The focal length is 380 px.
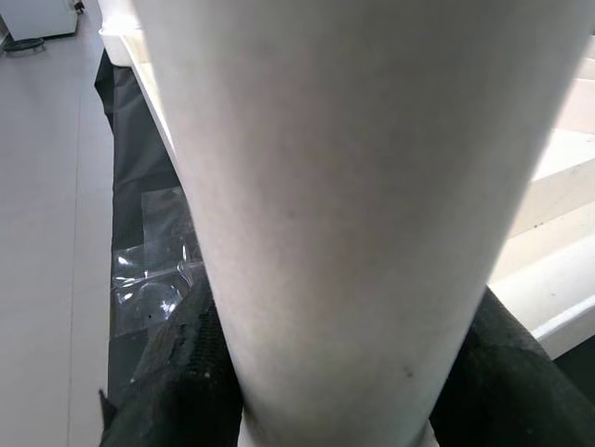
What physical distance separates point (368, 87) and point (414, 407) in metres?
0.050

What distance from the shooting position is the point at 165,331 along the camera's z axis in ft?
0.214

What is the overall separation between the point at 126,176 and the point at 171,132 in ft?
0.799

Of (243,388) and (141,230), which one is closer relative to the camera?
(243,388)

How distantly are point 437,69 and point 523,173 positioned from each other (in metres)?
0.022

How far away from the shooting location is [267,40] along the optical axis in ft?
0.127

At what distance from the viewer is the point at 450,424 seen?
63mm

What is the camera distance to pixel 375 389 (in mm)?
56

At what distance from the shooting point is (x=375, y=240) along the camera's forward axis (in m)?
0.050

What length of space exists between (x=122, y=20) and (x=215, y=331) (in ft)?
1.439

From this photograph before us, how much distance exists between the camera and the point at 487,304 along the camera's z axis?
6.6 cm

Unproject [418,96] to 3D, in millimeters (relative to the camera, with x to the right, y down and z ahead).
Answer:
(13, -14, 41)

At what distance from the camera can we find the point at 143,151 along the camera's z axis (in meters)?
0.295

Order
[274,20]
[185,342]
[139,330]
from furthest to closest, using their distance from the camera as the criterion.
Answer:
[139,330] > [185,342] > [274,20]

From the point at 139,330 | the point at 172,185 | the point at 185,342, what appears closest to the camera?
the point at 185,342

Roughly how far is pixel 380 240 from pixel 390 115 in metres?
0.016

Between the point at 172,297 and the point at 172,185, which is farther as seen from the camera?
the point at 172,185

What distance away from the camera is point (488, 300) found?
0.067m

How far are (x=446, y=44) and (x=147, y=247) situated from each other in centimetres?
20.7

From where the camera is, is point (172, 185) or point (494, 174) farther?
point (172, 185)

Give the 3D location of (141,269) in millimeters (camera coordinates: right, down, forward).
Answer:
(-86, 25, 202)

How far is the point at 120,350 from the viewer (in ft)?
0.548

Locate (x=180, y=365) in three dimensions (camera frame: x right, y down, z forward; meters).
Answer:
(-0.019, 0.022, 0.058)
